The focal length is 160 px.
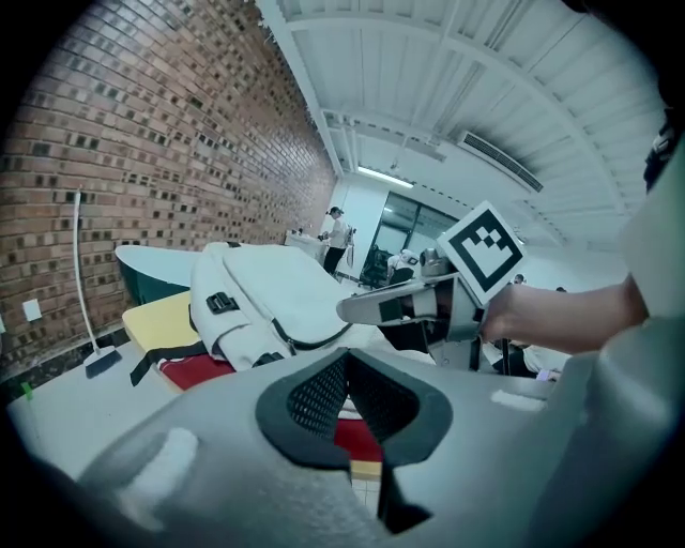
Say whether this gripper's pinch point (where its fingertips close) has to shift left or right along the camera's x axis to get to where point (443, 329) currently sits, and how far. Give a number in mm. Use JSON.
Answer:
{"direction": "right", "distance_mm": 79}

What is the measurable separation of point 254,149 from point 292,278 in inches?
59.56

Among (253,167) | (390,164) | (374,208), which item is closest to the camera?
(253,167)

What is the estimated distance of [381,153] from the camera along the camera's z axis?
2.771 meters

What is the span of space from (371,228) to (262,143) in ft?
10.398

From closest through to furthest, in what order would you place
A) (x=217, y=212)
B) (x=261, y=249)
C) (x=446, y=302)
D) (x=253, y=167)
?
(x=446, y=302) → (x=261, y=249) → (x=217, y=212) → (x=253, y=167)

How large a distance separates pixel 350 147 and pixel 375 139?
1.797ft

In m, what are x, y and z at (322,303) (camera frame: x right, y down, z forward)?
(-0.050, 0.076, 0.353)

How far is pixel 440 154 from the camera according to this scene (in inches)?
78.73

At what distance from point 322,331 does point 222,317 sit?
0.170 m

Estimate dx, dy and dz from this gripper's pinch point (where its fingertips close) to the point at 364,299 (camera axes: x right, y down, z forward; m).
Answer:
(0.011, -0.025, 0.044)

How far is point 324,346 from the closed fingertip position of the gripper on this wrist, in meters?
0.179

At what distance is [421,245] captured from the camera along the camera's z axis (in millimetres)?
4015

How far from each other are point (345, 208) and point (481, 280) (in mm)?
4150

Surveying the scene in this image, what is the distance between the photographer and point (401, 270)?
291.9 cm

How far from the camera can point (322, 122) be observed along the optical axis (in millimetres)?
1792

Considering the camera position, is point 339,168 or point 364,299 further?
point 339,168

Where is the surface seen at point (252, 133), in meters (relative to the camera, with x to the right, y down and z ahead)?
(-0.787, -1.155, 1.009)

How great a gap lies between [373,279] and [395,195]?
7.424ft

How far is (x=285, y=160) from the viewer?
5.330 feet

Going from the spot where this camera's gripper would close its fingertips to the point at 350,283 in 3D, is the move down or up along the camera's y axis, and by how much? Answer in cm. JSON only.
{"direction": "down", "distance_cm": 27.1}

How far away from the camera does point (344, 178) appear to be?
3824 millimetres

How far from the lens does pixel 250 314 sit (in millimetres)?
221

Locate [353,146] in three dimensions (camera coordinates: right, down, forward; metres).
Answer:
(0.149, -2.141, 2.397)

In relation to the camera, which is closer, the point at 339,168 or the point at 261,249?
the point at 261,249

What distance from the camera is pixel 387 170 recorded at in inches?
133.24

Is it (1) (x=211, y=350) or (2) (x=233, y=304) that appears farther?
(2) (x=233, y=304)
